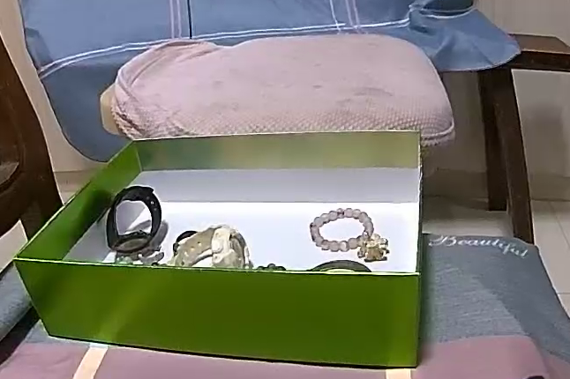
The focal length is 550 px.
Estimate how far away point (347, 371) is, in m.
0.33
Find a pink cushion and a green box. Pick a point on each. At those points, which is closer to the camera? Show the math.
Pink cushion: at (326, 82), depth ≈ 57.5 cm
Green box: at (267, 182), depth ≈ 49.8 cm
Comparison: 49.8 < 57.5
Answer: green box
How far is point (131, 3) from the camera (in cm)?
100.2
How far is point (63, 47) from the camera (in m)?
0.97
